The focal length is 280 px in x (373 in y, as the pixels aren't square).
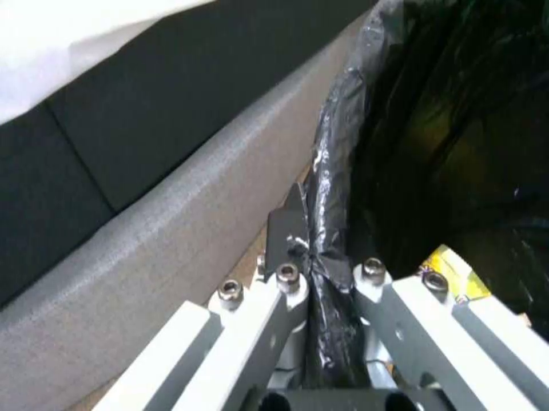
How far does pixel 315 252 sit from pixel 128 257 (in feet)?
0.91

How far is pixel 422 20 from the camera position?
0.13 metres

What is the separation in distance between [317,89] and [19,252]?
0.44 meters

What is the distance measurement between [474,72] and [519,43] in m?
0.02

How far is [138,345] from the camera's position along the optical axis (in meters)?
0.40

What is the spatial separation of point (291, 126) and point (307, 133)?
2.97 inches

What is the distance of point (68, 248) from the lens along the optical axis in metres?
0.29

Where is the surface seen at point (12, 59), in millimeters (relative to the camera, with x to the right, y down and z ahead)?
(-181, -78, 188)

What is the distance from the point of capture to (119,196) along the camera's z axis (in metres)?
0.31

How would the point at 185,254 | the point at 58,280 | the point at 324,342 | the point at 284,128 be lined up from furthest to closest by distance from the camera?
1. the point at 284,128
2. the point at 185,254
3. the point at 58,280
4. the point at 324,342

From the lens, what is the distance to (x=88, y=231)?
30.0 cm

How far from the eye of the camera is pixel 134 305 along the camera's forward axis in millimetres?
354

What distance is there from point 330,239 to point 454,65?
0.402 ft

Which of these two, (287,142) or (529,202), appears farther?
(287,142)

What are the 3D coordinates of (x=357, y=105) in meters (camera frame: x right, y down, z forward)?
(0.036, -0.034, 0.121)

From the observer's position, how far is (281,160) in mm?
482

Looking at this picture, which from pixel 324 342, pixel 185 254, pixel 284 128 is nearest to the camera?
pixel 324 342

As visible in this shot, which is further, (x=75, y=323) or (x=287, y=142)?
(x=287, y=142)

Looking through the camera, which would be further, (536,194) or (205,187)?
(205,187)

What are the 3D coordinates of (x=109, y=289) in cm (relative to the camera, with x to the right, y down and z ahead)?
(-19.1, 6.9, 31.7)

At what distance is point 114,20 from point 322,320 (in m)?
0.24

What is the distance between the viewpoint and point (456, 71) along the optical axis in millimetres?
163

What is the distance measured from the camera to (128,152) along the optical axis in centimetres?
29.5
